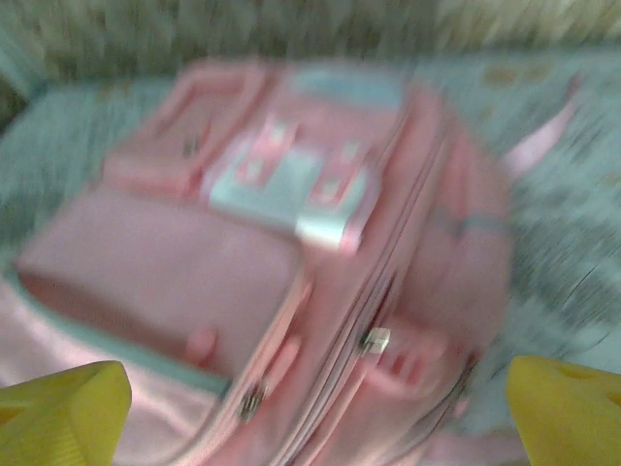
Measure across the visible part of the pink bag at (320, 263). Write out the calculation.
Physical size ≈ 34.0 cm
Endpoints: (16, 263), (508, 263)
Apparent size = 508 − 16 = 492 px
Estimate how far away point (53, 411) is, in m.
0.069
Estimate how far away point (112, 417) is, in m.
0.088
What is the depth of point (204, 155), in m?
0.290
